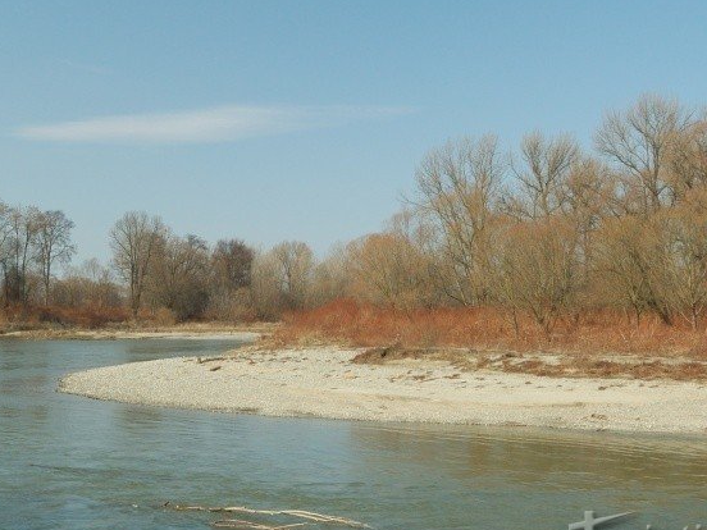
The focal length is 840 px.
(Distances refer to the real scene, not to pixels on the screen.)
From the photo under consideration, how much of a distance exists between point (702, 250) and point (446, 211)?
19666mm

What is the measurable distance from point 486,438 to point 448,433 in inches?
40.5

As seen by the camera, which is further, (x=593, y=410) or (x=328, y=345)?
(x=328, y=345)

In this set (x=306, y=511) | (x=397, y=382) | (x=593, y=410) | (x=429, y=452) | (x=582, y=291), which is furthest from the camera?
(x=582, y=291)

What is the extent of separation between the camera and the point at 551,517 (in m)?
12.3

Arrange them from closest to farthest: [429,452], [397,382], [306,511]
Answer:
[306,511] → [429,452] → [397,382]

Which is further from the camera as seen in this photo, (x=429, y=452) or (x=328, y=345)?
(x=328, y=345)

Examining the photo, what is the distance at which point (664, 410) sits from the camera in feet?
71.0

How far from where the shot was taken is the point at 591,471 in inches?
612

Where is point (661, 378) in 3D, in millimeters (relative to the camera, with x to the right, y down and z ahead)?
(8735, 3210, 25088)

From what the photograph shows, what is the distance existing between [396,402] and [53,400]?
36.3 ft

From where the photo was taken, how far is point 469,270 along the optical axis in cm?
4788

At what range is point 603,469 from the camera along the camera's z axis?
15783 mm

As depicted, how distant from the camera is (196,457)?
16388 mm

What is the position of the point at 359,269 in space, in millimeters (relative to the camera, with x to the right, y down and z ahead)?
(323, 285, 57687)

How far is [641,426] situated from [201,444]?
33.6ft

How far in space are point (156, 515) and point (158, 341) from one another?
61.6 metres

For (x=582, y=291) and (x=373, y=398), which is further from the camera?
(x=582, y=291)

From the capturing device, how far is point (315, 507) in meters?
12.7

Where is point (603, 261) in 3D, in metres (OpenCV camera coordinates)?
(11.14, -0.18, 38.89)

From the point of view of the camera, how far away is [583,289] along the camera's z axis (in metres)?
39.2

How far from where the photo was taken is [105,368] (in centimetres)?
3650

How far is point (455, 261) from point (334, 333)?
11.1 m
